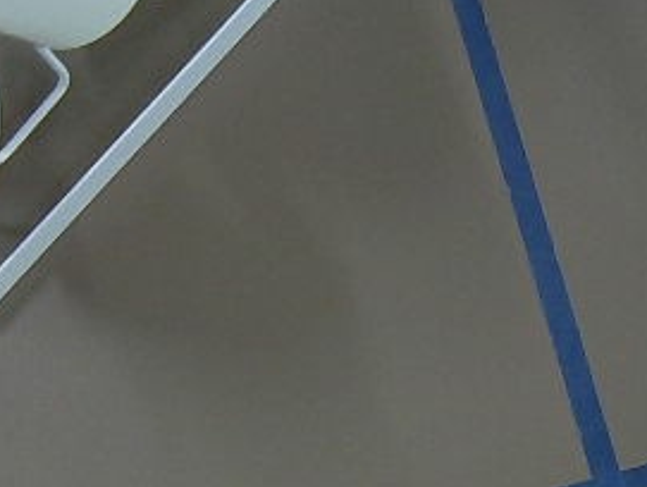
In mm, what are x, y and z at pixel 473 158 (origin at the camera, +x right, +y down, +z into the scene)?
(53, -30, 394)

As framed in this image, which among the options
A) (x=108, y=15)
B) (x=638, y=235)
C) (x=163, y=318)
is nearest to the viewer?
(x=108, y=15)

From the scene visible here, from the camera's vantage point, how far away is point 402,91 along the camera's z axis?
405mm

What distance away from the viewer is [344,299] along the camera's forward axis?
39.3 centimetres

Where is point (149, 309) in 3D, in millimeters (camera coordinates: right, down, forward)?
(-61, 24, 407)

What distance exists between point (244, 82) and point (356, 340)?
0.103 m

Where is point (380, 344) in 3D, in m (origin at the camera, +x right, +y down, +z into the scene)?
(0.020, 0.035, 0.387)

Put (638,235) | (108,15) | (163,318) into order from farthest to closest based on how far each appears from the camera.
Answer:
(163,318), (638,235), (108,15)

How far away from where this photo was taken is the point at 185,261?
1.339 feet

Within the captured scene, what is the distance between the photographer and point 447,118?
40.0 centimetres

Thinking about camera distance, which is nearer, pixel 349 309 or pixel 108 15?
pixel 108 15

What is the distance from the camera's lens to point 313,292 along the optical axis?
1.299 feet

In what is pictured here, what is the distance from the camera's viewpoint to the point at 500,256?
0.385 meters

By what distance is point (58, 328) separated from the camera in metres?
0.413

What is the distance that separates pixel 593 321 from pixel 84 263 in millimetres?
183

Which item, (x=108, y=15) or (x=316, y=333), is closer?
(x=108, y=15)

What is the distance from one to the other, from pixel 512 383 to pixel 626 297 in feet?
0.162

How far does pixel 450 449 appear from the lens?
0.374 meters

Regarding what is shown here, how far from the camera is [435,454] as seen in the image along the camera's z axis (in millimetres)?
375

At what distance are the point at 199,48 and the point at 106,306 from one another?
0.324 ft

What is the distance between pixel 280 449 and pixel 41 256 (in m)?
0.113

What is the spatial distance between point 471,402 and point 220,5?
6.70 inches

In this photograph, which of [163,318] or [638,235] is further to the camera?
[163,318]
